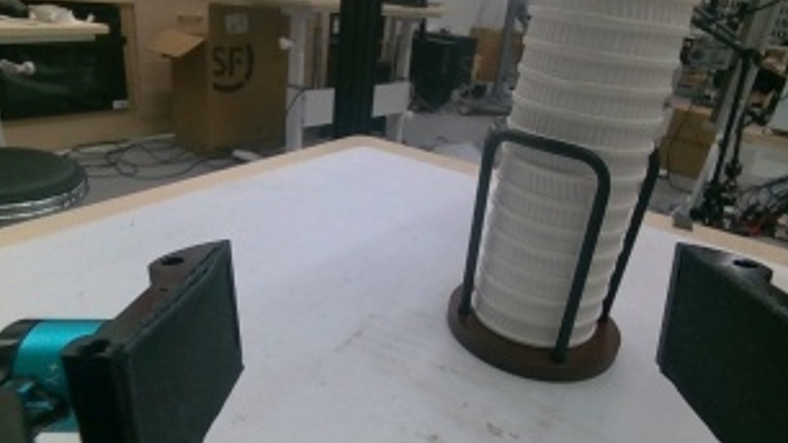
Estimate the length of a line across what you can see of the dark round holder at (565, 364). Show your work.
True span: about 12.6 cm
Edges: (523, 373), (574, 145)
Span in the image = sqrt((574 - 523)^2 + (373 - 145)^2) = 234 px
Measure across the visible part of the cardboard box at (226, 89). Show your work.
True span: about 59.5 cm
Edges: (211, 5), (236, 145)
Span in the image = sqrt((236 - 211)^2 + (145 - 5)^2) = 142 px
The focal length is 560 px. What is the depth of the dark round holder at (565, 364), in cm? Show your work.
Depth = focal length * true span / span in the image = 560 * 12.6 / 234 = 30.2 cm
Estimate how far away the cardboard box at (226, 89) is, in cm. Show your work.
Depth = focal length * true span / span in the image = 560 * 59.5 / 142 = 234.6 cm
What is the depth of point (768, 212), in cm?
257.4
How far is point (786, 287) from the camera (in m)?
0.47
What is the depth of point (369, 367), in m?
0.31
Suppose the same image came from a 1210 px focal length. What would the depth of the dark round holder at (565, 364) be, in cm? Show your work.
Depth = focal length * true span / span in the image = 1210 * 12.6 / 234 = 65.2 cm
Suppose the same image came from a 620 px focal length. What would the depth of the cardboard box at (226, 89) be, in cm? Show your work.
Depth = focal length * true span / span in the image = 620 * 59.5 / 142 = 259.8 cm
